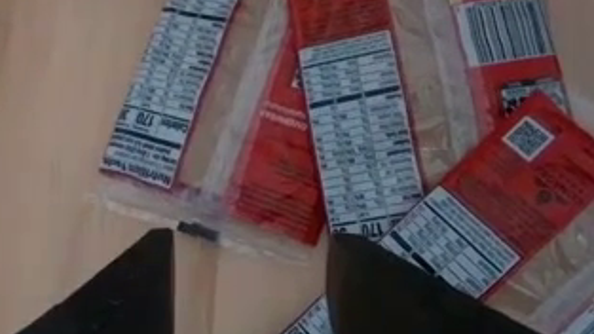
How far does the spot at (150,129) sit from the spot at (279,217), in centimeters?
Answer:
6.9
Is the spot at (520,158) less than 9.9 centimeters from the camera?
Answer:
no
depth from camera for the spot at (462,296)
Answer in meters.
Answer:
0.082
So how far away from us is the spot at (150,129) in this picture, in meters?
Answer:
0.267
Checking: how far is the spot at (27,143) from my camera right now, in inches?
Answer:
10.9
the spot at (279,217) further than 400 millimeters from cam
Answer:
no
